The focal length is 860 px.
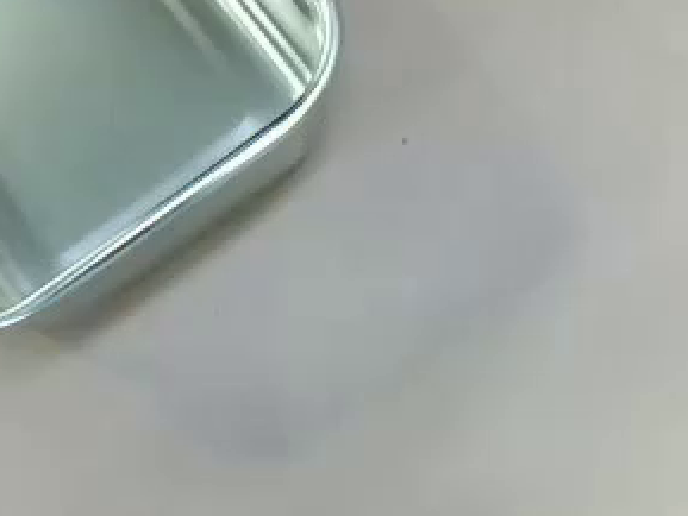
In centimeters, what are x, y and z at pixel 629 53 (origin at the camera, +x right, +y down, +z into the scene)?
(8.8, -6.4, 25.2)

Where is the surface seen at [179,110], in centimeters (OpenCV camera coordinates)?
(-4.7, -4.4, 25.1)

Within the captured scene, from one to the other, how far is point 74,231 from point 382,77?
101 mm

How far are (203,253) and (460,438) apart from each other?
0.089 meters

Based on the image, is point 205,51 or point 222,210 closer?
point 222,210

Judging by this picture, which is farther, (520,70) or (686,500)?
(520,70)

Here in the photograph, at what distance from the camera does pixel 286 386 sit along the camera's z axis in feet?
0.771

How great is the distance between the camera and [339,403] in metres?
0.234

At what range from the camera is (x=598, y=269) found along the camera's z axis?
0.785ft

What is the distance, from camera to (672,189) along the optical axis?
0.244 m

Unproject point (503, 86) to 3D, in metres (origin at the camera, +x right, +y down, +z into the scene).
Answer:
(0.048, -0.051, 0.251)

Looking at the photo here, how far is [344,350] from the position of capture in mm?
237

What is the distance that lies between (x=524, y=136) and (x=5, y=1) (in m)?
0.169

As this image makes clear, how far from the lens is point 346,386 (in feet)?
0.770

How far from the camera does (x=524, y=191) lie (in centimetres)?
24.4

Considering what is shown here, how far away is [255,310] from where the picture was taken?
9.43 inches

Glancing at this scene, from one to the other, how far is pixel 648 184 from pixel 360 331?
3.76 inches

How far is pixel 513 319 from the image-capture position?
23.7cm

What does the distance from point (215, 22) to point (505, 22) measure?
0.087m

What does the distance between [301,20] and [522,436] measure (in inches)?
5.23

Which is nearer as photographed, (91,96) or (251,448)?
(251,448)
